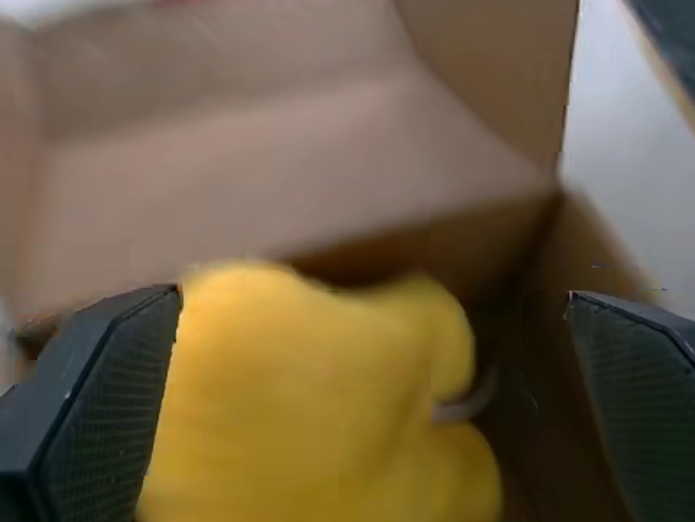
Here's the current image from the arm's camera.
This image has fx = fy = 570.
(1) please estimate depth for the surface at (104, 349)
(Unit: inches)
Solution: 2.7 inches
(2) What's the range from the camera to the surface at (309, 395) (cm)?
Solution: 12.2 centimetres
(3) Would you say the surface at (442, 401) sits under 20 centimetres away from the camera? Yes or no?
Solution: yes
